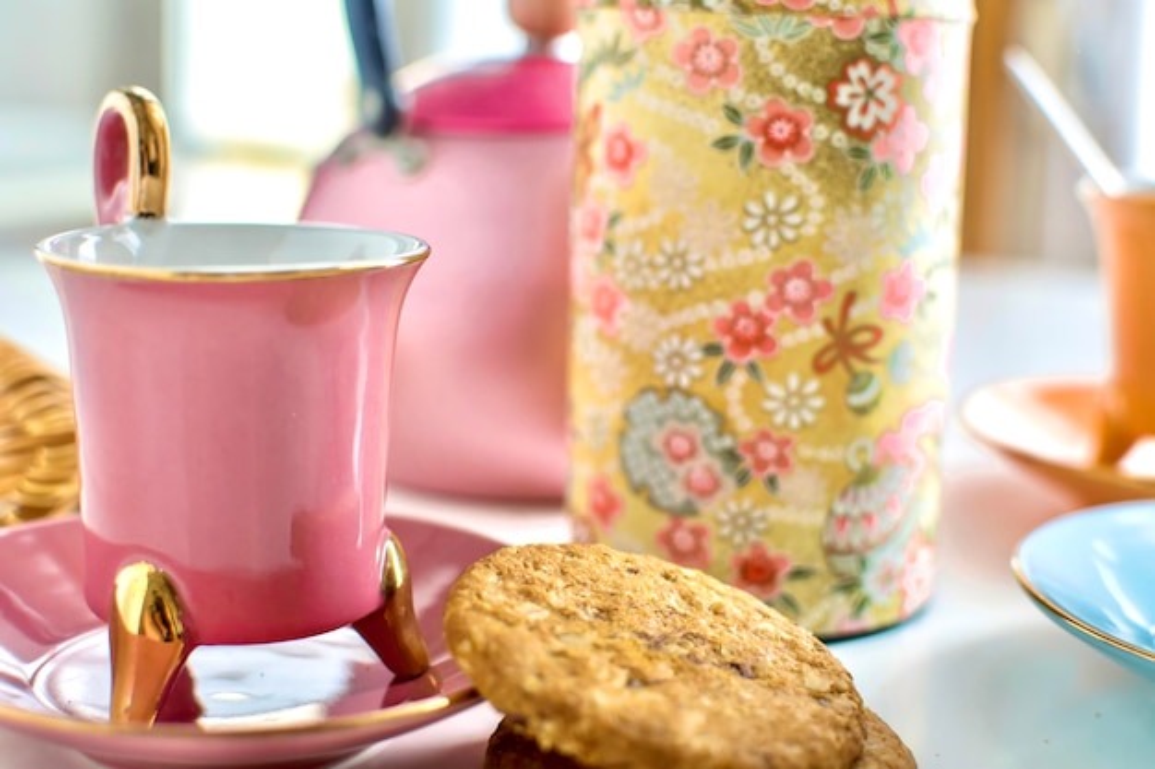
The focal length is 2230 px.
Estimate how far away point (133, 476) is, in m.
0.378
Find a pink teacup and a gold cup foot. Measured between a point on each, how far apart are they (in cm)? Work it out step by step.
Pink teacup: pixel (226, 421), depth ≈ 37.3 cm
Gold cup foot: pixel (144, 642), depth ≈ 37.2 cm
Difference across the image ≈ 3.9 cm
Depth difference = 37.3 - 37.2 = 0.1 cm
Straight-line distance = sqrt(difference across the image^2 + depth difference^2) = sqrt(3.9^2 + 0.1^2) = 3.9 cm
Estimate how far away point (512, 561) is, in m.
0.379
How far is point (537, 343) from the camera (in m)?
0.507
